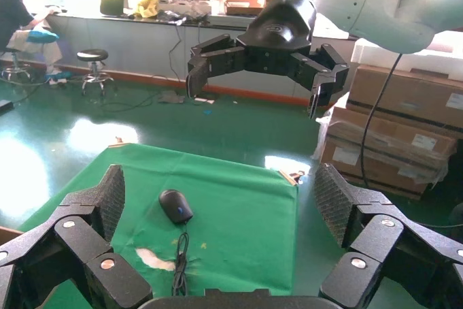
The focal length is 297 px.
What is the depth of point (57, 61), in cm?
362.6
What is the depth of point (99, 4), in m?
3.258
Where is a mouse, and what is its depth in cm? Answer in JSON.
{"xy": [176, 205], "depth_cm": 70.1}
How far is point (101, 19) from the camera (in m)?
3.188
